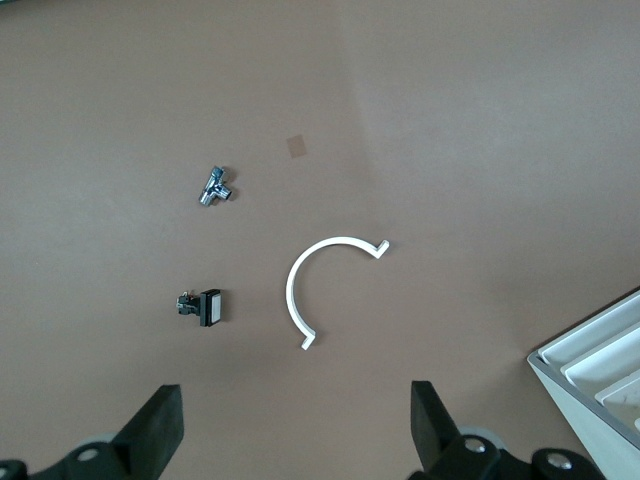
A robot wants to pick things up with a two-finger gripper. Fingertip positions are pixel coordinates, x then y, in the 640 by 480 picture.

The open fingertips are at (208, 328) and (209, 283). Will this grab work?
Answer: Yes

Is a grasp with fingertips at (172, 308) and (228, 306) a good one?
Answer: Yes

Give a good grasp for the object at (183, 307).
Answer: [[200, 283], [200, 328]]

